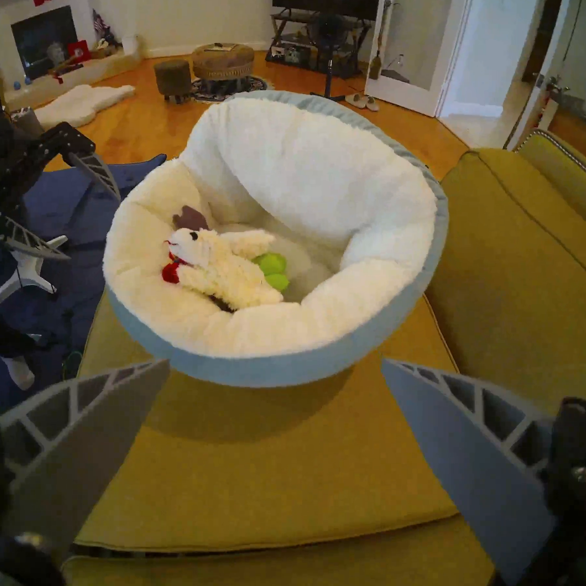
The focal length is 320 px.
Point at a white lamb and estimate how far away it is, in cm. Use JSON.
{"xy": [225, 268], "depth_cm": 39.9}
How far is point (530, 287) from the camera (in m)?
0.457
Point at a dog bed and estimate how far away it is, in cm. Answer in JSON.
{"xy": [382, 336], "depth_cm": 35.9}
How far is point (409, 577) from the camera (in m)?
0.323
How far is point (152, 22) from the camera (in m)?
3.720
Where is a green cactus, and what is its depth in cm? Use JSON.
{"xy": [273, 268], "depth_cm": 48.8}
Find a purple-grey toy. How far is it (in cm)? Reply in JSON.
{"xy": [190, 218], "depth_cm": 54.7}
